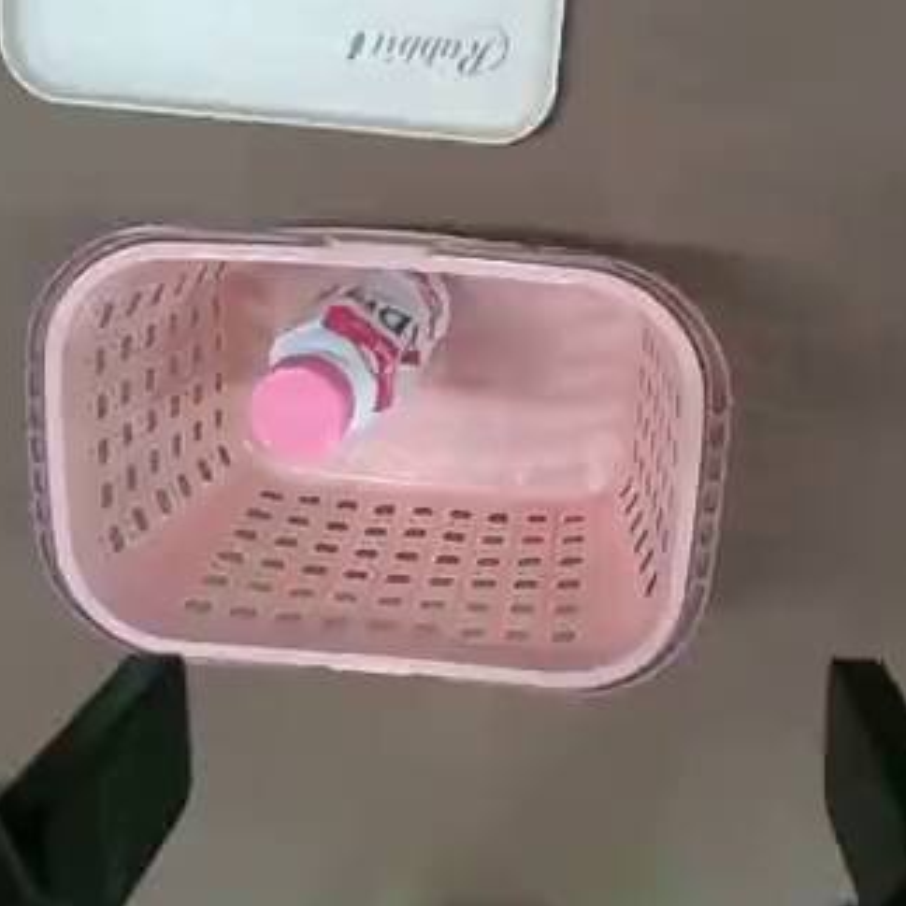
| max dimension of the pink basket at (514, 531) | 11.8 in |
